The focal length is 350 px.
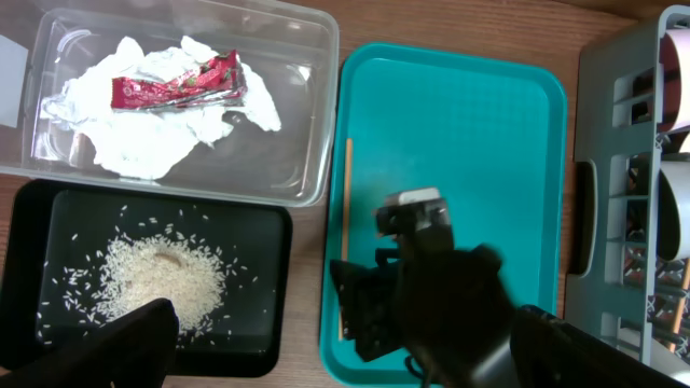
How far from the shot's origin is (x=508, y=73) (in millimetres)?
463

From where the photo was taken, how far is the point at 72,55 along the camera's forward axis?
38.0cm

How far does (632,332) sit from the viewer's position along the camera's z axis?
1.268 ft

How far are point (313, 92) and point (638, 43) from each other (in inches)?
15.19

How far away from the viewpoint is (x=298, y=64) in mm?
420

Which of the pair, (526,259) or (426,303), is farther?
(526,259)

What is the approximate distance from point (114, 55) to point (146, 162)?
0.378ft

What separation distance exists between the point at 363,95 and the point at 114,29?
29.1 cm

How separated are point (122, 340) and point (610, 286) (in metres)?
0.499

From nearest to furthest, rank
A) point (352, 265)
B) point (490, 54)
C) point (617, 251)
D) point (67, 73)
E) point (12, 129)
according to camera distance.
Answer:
1. point (352, 265)
2. point (12, 129)
3. point (67, 73)
4. point (617, 251)
5. point (490, 54)

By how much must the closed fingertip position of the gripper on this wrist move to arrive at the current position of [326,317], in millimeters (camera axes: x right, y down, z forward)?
(-24, 109, 314)

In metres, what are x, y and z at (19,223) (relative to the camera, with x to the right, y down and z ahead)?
(-0.331, 0.029, 0.351)

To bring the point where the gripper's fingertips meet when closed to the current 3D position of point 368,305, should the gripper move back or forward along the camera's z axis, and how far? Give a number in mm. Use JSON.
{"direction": "forward", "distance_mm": 168}

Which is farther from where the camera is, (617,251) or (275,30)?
(617,251)

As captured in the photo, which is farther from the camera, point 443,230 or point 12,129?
point 12,129

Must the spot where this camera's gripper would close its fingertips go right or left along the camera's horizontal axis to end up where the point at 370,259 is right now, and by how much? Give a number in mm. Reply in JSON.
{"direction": "right", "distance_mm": 29}

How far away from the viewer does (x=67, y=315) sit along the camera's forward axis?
373 millimetres

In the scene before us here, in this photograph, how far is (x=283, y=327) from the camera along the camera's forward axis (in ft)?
1.345

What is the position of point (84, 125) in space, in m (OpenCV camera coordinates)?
(-0.274, -0.073, 0.362)

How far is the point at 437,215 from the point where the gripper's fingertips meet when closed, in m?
0.186

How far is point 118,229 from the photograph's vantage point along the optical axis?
0.385 m

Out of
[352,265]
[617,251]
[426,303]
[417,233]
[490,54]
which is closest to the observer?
[426,303]

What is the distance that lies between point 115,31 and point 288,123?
0.215m

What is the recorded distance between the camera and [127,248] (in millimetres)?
385

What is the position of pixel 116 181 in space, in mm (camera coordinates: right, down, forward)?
(-234, -14, 353)

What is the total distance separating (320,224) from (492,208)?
22.5 centimetres

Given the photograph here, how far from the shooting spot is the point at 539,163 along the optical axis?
47.0 centimetres
